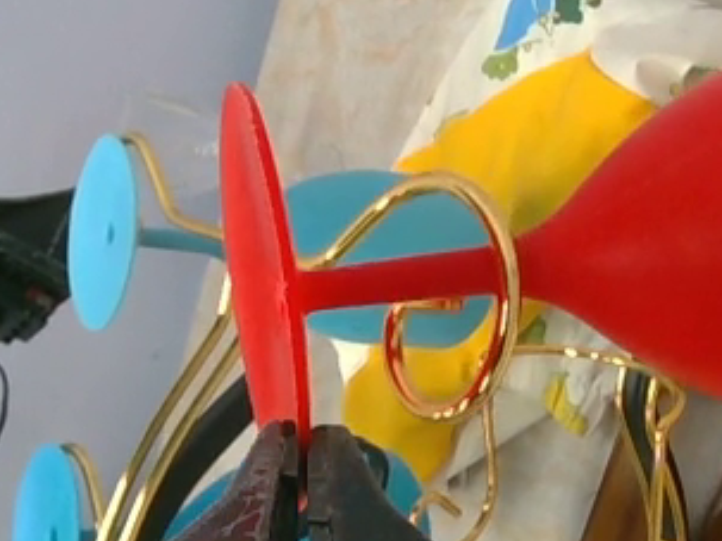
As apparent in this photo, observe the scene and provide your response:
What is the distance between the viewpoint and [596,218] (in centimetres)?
17.2

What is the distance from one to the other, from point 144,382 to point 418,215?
24.89 inches

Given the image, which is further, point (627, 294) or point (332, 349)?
point (332, 349)

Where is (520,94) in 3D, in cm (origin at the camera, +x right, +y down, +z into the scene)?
(8.6, -9.5, 51.0)

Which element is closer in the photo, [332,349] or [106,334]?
[332,349]

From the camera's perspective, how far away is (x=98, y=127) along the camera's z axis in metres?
0.883

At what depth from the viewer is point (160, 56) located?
35.50 inches

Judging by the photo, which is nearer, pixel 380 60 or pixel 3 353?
pixel 380 60

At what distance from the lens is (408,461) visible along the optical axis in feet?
1.825

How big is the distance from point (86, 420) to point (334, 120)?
1.356ft

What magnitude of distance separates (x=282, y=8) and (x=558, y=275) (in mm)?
752

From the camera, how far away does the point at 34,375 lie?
899 mm

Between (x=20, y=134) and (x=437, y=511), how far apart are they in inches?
20.74

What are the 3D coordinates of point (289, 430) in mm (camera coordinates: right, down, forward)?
(-10, 23, 135)

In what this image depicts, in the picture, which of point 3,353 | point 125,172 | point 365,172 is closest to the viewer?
point 125,172

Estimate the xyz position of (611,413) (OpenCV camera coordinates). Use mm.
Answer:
(129, 74, 485)

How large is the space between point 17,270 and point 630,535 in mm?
368

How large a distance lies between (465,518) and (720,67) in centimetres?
28.8

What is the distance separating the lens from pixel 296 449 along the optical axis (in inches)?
4.98

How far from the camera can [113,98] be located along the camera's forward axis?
2.906ft

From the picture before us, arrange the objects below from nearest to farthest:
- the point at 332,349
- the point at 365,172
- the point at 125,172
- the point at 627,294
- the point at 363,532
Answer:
the point at 363,532 < the point at 627,294 < the point at 125,172 < the point at 365,172 < the point at 332,349

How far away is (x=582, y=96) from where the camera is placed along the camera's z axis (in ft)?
1.485

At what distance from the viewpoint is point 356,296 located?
6.25 inches
